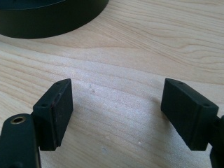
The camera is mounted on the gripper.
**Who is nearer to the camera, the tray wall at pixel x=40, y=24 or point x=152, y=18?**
the tray wall at pixel x=40, y=24

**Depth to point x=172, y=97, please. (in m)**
0.083 m

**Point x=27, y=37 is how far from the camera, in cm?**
13.3 cm

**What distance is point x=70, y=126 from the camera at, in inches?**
3.9 in

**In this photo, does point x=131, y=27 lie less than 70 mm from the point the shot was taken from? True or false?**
false

